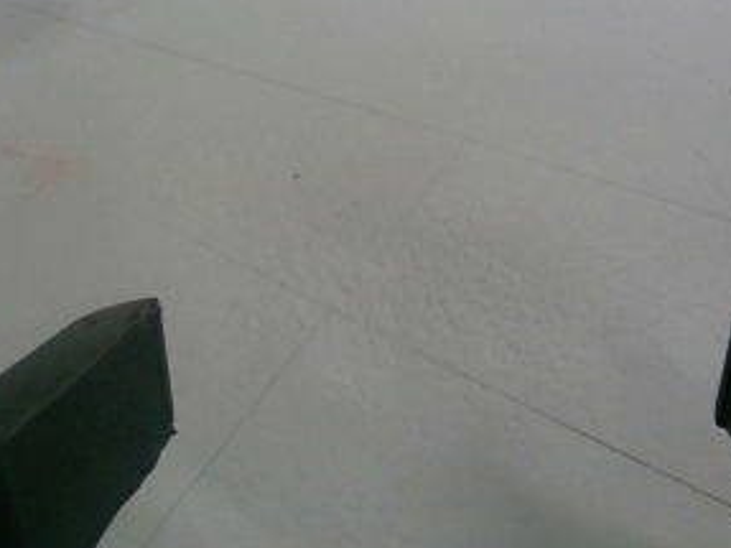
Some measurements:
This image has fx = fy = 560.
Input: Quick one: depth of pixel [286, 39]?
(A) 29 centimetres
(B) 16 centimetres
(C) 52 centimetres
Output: A
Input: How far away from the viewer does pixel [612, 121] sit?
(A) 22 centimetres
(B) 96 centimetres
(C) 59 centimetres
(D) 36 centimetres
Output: A
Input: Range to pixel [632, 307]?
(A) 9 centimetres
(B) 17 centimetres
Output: B
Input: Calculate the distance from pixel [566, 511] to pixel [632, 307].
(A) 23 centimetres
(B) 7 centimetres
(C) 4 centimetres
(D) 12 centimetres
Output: B
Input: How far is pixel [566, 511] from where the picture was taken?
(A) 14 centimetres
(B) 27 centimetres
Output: A
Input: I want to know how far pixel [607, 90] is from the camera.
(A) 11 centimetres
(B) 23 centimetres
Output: B
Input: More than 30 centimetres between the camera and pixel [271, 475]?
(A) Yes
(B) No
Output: B
